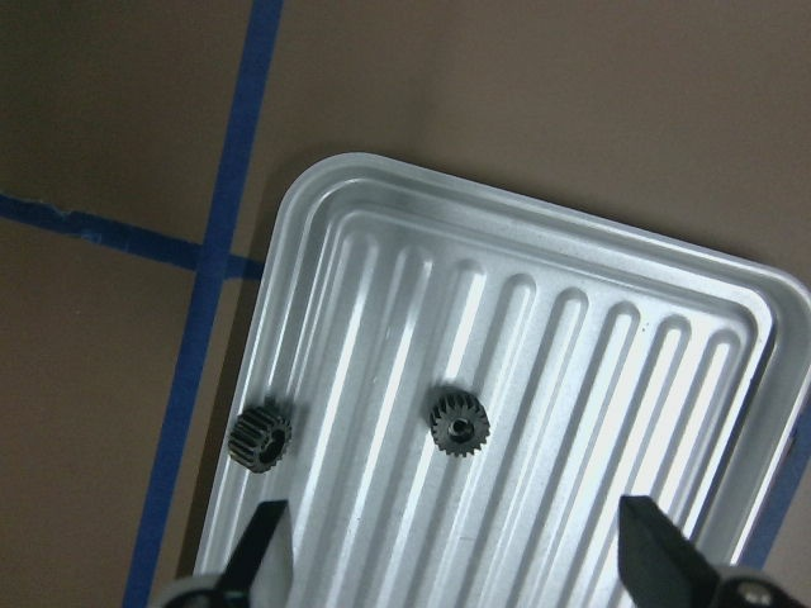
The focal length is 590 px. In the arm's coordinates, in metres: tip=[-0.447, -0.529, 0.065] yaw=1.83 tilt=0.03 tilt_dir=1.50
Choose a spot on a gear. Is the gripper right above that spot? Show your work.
Gear: pixel (460, 424)
Going straight down, the gripper lands at: (436, 444)
Offset right in the picture ≈ 0.010 m
Offset up in the picture ≈ 0.006 m
Picture right, in the arm's axes = (cos(yaw), sin(yaw)) = (cos(1.83), sin(1.83)) = (-0.256, 0.967)
Picture up, in the arm's axes = (-sin(yaw), cos(yaw)) = (-0.967, -0.256)
Move = offset right * picture right + offset up * picture up = 0.010 * (-0.256, 0.967) + 0.006 * (-0.967, -0.256) = (-0.008, 0.008) m
New position = tip + move = (-0.447, -0.529) + (-0.008, 0.008) = (-0.455, -0.521) m
Distance to move = sqrt((-0.008)^2 + 0.008^2) = 0.011 m
Lined up (within 0.02 m)? 0.011 < 0.02, so yes
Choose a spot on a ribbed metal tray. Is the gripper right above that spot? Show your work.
Ribbed metal tray: pixel (635, 361)
Going straight down, the gripper lands at: (436, 444)
Offset right in the picture ≈ 0.077 m
Offset up in the picture ≈ 0.027 m
Picture right, in the arm's axes = (cos(yaw), sin(yaw)) = (cos(1.83), sin(1.83)) = (-0.256, 0.967)
Picture up, in the arm's axes = (-sin(yaw), cos(yaw)) = (-0.967, -0.256)
Move = offset right * picture right + offset up * picture up = 0.077 * (-0.256, 0.967) + 0.027 * (-0.967, -0.256) = (-0.046, 0.068) m
New position = tip + move = (-0.447, -0.529) + (-0.046, 0.068) = (-0.493, -0.461) m
Distance to move = sqrt((-0.046)^2 + 0.068^2) = 0.082 m
Lined up (within 0.02 m)? 0.082 >= 0.02, so no
